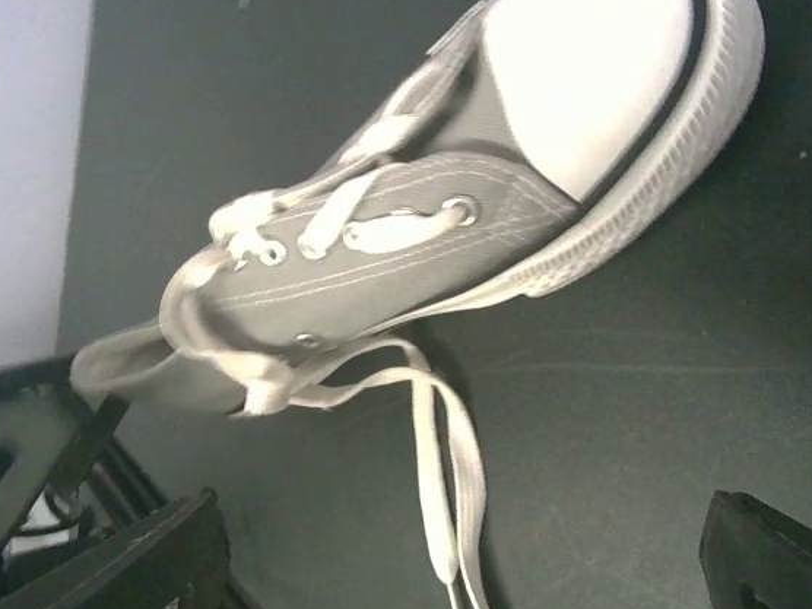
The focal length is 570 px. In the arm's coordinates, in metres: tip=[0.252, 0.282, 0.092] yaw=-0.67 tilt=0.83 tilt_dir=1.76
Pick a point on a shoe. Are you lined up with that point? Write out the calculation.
Shoe: at (579, 97)
Where the gripper would land, going straight down: (660, 453)
Offset right in the picture ≈ 0.000 m
Offset up in the picture ≈ 0.087 m
Picture right, in the arm's axes = (cos(yaw), sin(yaw)) = (cos(-0.67), sin(-0.67)) = (0.784, -0.621)
Picture up, in the arm's axes = (-sin(yaw), cos(yaw)) = (0.621, 0.784)
Move = offset right × picture right + offset up × picture up = 0.000 × (0.784, -0.621) + 0.087 × (0.621, 0.784) = (0.054, 0.068) m
Goal = tip + move = (0.252, 0.282) + (0.054, 0.068) = (0.306, 0.350) m
Length of the move = √(0.054² + 0.068²) = 0.087 m
Lined up (within 0.02 m)? 0.087 ≥ 0.02, so no
